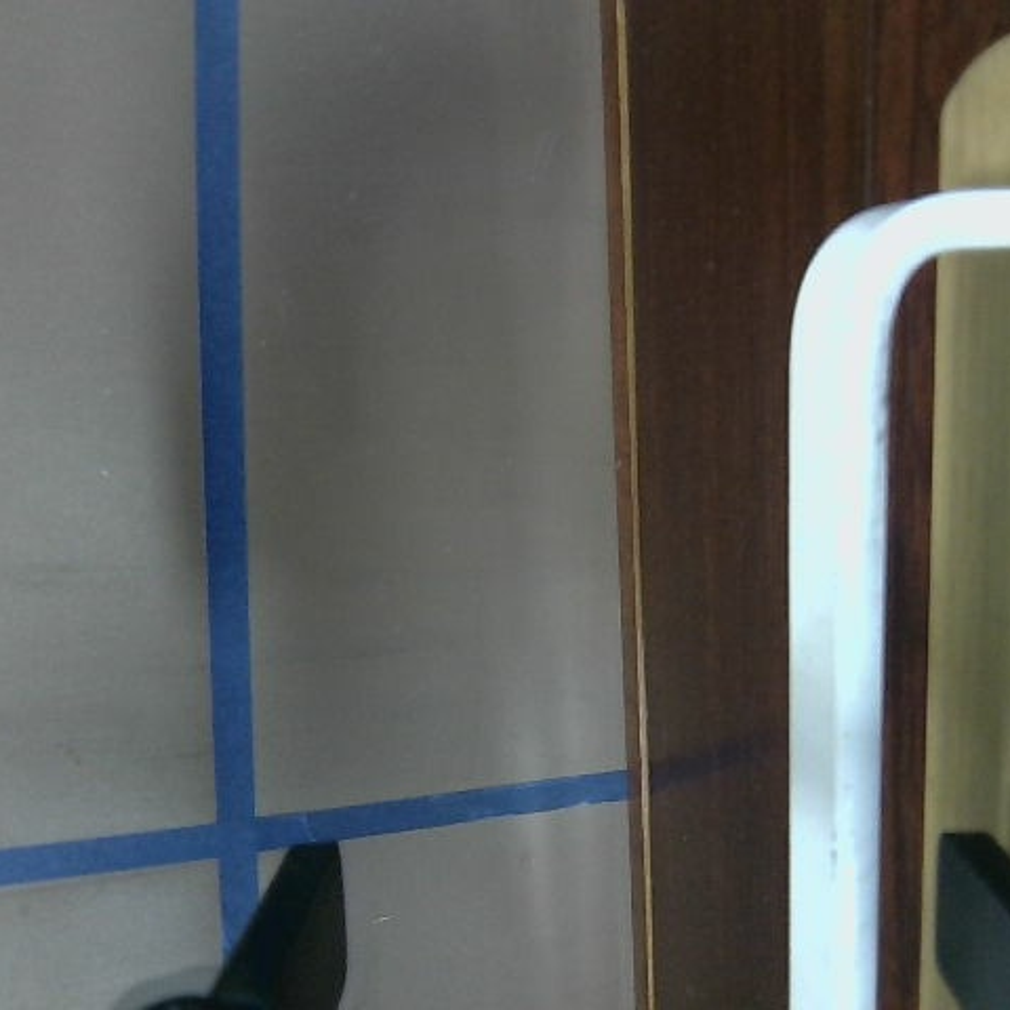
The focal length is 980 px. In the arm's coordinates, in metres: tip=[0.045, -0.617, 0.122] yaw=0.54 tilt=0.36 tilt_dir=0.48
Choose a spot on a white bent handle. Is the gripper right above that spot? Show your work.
White bent handle: pixel (861, 268)
Where the gripper would land: (447, 657)
Offset right in the image ≈ 0.018 m
Offset up in the image ≈ 0.092 m
Image right, in the arm's axes = (cos(yaw), sin(yaw)) = (cos(0.54), sin(0.54)) = (0.858, 0.514)
Image up, in the arm's axes = (-sin(yaw), cos(yaw)) = (-0.514, 0.858)
Move = offset right × image right + offset up × image up = 0.018 × (0.858, 0.514) + 0.092 × (-0.514, 0.858) = (-0.032, 0.088) m
Goal = tip + move = (0.045, -0.617) + (-0.032, 0.088) = (0.013, -0.529) m
Distance to move = √((-0.032)² + 0.088²) = 0.094 m
Lined up (within 0.02 m)? 0.094 ≥ 0.02, so no
